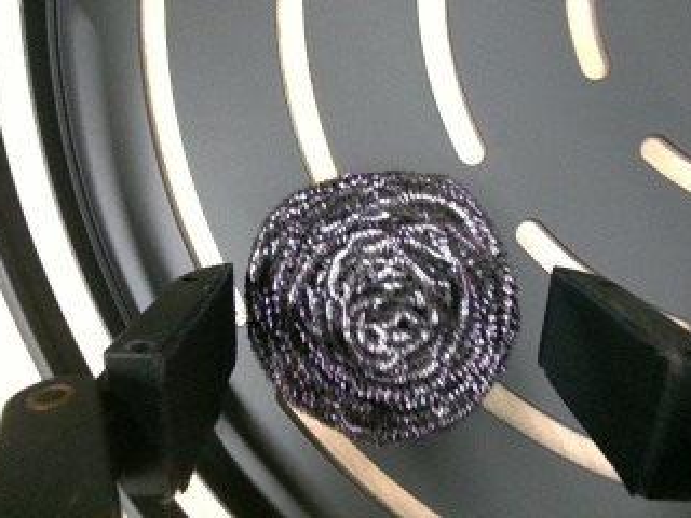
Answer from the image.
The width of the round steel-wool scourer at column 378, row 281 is 5.1 cm.
